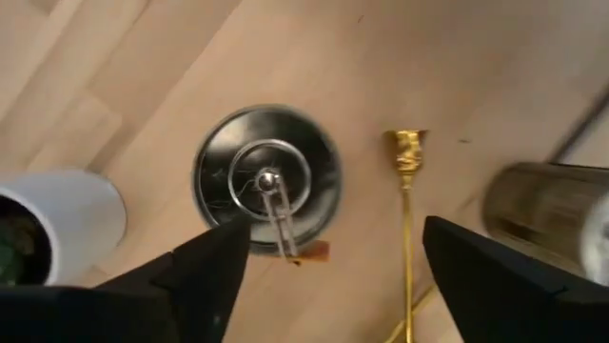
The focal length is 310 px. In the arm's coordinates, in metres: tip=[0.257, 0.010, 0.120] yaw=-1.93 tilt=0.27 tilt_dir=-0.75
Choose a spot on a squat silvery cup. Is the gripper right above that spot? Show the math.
Squat silvery cup: pixel (268, 181)
Spot straight below the gripper: (317, 202)
Gap right in the picture: about -0.024 m
Gap up in the picture: about 0.011 m
Picture right, in the arm's axes = (cos(yaw), sin(yaw)) = (cos(-1.93), sin(-1.93)) = (-0.352, -0.936)
Picture up, in the arm's axes = (-sin(yaw), cos(yaw)) = (0.936, -0.352)
Move = gap right * picture right + gap up * picture up = -0.024 * (-0.352, -0.936) + 0.011 * (0.936, -0.352) = (0.019, 0.019) m
Target = tip + move = (0.257, 0.010) + (0.019, 0.019) = (0.276, 0.029) m
Length of the move = sqrt(0.019^2 + 0.019^2) = 0.027 m
Lined up (within 0.02 m)? 0.027 >= 0.02, so no
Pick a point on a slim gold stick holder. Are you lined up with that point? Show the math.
Slim gold stick holder: pixel (405, 219)
Spot straight below the gripper: (317, 202)
Gap right in the picture: about 0.082 m
Gap up in the picture: about -0.031 m
Picture right, in the arm's axes = (cos(yaw), sin(yaw)) = (cos(-1.93), sin(-1.93)) = (-0.352, -0.936)
Picture up, in the arm's axes = (-sin(yaw), cos(yaw)) = (0.936, -0.352)
Move = gap right * picture right + gap up * picture up = 0.082 * (-0.352, -0.936) + (-0.031) * (0.936, -0.352) = (-0.058, -0.066) m
Target = tip + move = (0.257, 0.010) + (-0.058, -0.066) = (0.199, -0.056) m
Length of the move = sqrt((-0.058)^2 + (-0.066)^2) = 0.088 m
Lined up (within 0.02 m)? 0.088 >= 0.02, so no
